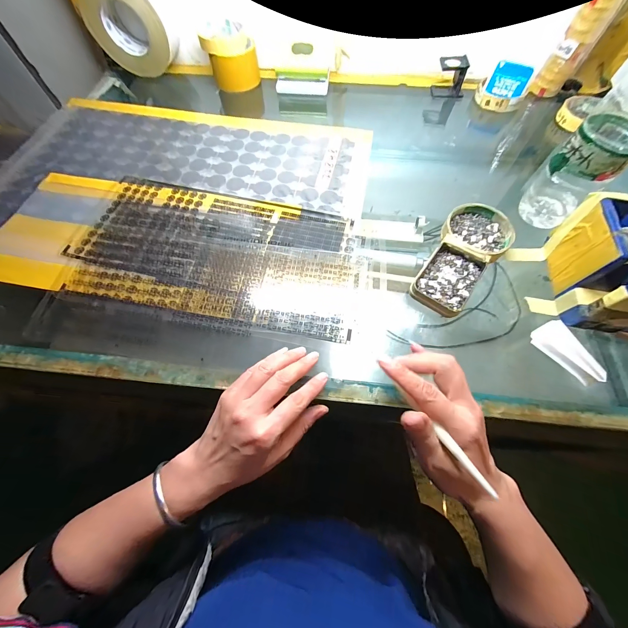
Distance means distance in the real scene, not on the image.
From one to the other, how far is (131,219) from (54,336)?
0.177 meters

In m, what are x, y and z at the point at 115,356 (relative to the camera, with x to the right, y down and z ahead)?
(-0.221, 0.047, 0.305)

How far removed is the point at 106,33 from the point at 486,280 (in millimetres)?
840

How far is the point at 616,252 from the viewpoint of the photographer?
0.266 meters

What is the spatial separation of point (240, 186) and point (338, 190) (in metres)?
0.148

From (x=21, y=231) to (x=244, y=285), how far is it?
320 millimetres

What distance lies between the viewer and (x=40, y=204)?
0.401 m

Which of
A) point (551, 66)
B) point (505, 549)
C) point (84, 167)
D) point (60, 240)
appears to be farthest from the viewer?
point (551, 66)

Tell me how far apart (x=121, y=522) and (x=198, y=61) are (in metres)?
0.772

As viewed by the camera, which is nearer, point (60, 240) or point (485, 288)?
point (60, 240)

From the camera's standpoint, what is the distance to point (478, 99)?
51.3 cm

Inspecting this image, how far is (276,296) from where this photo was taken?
32.4 centimetres

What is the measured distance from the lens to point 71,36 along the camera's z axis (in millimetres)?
665

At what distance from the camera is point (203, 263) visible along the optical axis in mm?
347

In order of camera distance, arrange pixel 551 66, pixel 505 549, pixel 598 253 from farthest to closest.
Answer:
pixel 551 66 > pixel 598 253 > pixel 505 549

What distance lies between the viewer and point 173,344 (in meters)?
0.307

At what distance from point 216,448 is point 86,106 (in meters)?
0.653

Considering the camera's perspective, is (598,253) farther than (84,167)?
No

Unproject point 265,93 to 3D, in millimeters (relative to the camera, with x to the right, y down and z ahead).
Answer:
(-105, -475, 591)

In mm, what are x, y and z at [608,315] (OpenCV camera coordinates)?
(291, 1, 271)

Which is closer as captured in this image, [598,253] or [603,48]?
[598,253]

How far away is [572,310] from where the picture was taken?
30.2 cm

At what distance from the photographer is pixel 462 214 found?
377mm
